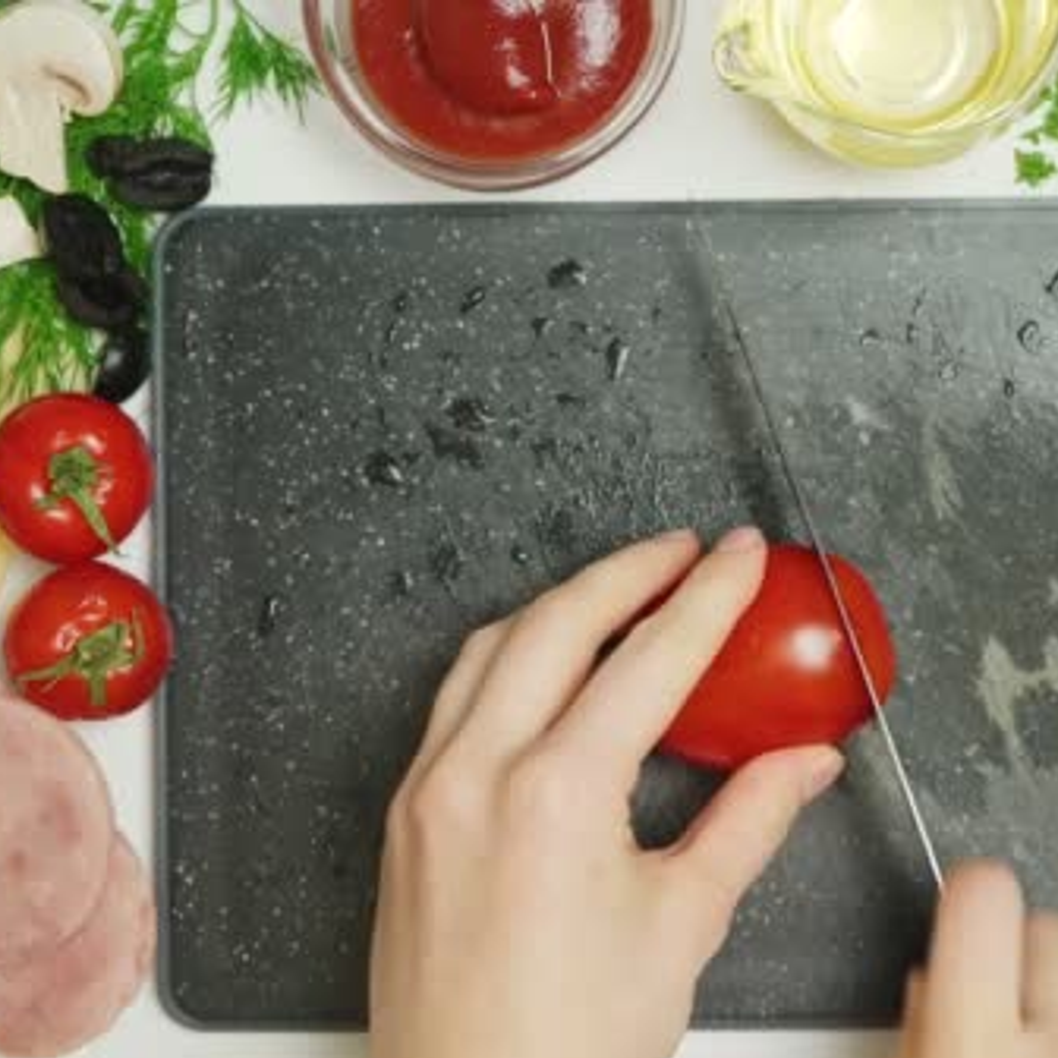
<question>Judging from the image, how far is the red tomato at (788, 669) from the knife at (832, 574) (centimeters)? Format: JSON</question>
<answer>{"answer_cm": 2.8}</answer>
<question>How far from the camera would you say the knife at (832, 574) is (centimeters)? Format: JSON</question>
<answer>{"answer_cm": 68.6}</answer>
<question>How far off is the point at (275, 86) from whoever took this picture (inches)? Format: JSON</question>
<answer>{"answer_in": 28.8}</answer>
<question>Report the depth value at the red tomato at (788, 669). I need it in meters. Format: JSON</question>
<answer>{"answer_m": 0.676}</answer>
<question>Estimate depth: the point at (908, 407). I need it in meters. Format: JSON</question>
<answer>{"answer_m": 0.729}</answer>
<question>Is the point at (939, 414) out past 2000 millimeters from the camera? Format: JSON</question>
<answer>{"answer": false}</answer>
